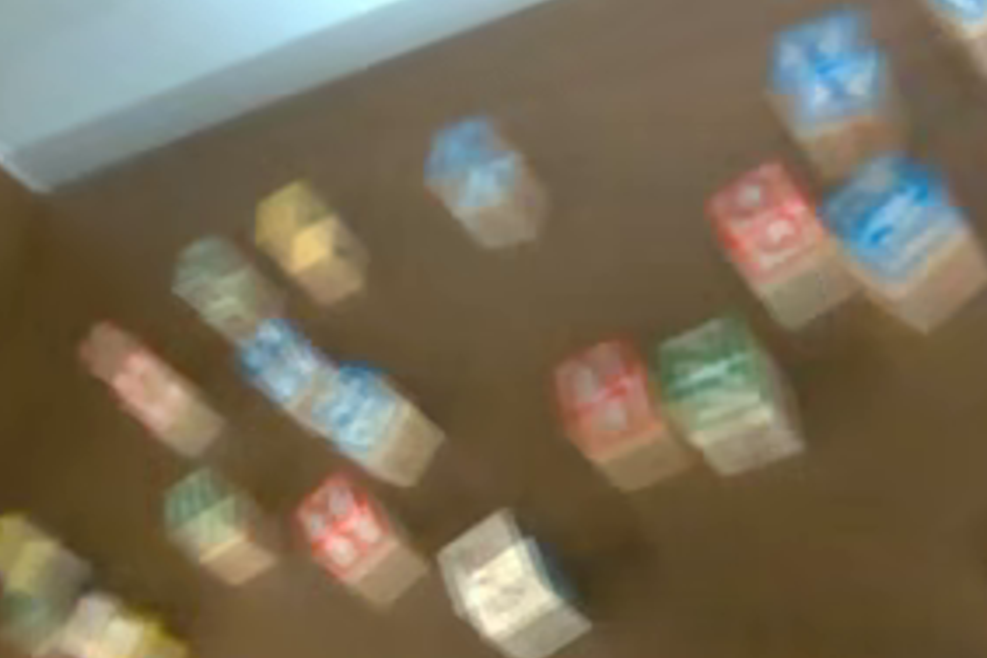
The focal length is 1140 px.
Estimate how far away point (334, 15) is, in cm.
72.8
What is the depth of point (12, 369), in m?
0.843
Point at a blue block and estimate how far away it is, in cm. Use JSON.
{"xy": [894, 215], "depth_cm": 36.5}
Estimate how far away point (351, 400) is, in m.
0.505
